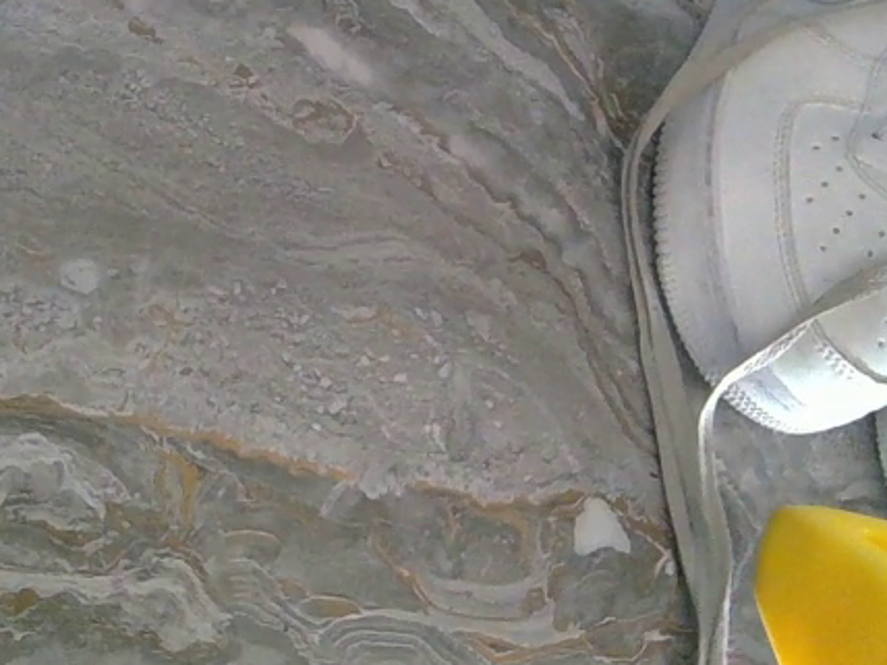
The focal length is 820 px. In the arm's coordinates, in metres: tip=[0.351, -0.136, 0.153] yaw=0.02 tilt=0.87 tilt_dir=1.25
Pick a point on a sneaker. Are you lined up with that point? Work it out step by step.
Sneaker: at (815, 201)
Where the gripper would land if lowered vertically: (155, 559)
Error right in the picture ≈ 0.198 m
Error up in the picture ≈ 0.110 m
Picture right, in the arm's axes = (cos(yaw), sin(yaw)) = (cos(0.02), sin(0.02)) = (1.000, 0.020)
Picture up, in the arm's axes = (-sin(yaw), cos(yaw)) = (-0.020, 1.000)
Move = error right × picture right + error up × picture up = 0.198 × (1.000, 0.020) + 0.110 × (-0.020, 1.000) = (0.196, 0.114) m
Goal = tip + move = (0.351, -0.136) + (0.196, 0.114) = (0.547, -0.022) m
Distance to move = √(0.196² + 0.114²) = 0.227 m
Lined up (within 0.02 m)? 0.227 ≥ 0.02, so no
